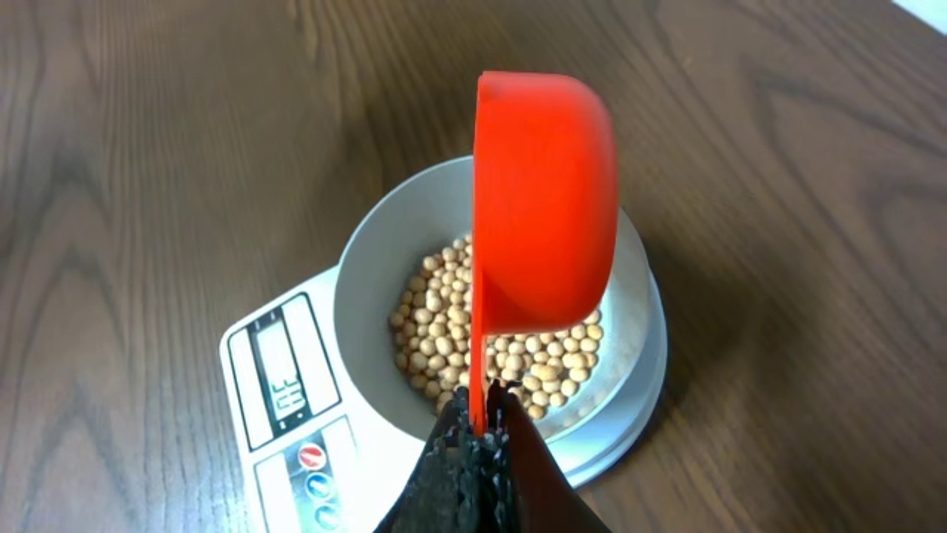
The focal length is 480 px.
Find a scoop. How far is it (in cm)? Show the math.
Pixel: (543, 141)
Edges: (475, 252), (612, 255)
Span in the image = √((612 − 475)² + (255 − 252)²) = 137 px
Physical span ≈ 2.9 cm
Depth = focal length × physical span ÷ span in the image = 480 × 2.9 ÷ 137 = 10.2 cm
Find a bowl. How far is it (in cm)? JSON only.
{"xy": [419, 216], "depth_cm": 21.3}
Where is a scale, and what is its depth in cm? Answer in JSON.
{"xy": [327, 458], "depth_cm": 22.6}
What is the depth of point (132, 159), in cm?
37.0
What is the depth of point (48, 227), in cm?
35.6
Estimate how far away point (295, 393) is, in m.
0.244
